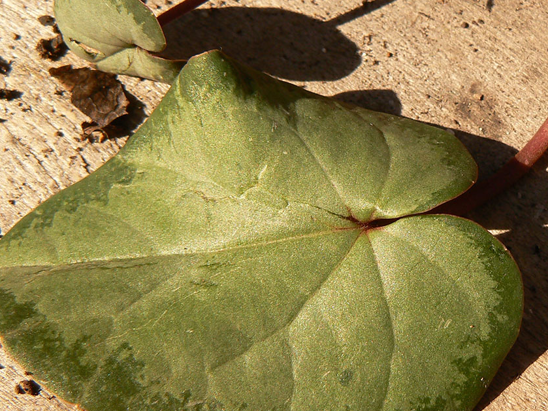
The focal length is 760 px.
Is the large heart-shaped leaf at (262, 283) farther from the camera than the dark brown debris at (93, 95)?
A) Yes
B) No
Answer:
B
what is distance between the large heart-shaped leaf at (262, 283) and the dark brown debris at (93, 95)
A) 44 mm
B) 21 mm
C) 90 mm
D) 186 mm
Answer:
A
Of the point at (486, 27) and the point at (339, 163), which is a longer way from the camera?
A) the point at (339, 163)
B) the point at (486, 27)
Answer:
B
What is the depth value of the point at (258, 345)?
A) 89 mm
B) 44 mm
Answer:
A
